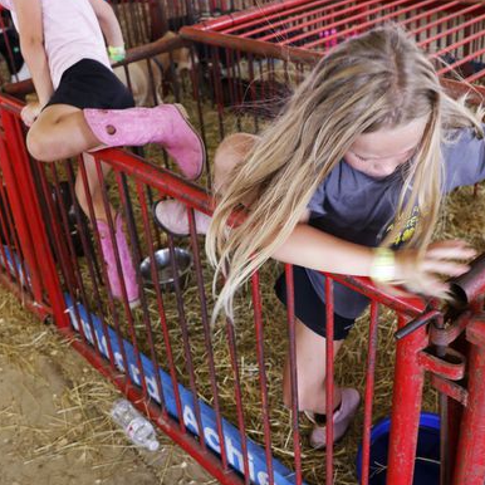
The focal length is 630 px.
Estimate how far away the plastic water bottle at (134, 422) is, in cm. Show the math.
Edges: (113, 402), (157, 450)
Physical size: about 27.3 cm
Size in pixels = sqrt((157 - 113)^2 + (450 - 402)^2) = 65 px
Distance = focal length * physical size / size in pixels = 630 * 27.3 / 65 = 264.6 cm
